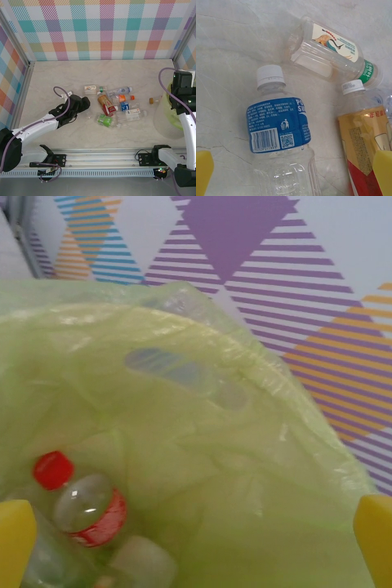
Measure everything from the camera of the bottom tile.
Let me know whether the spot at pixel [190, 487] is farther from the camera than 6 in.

Yes.

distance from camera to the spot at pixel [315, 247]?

It's roughly 0.239 m from the lens.

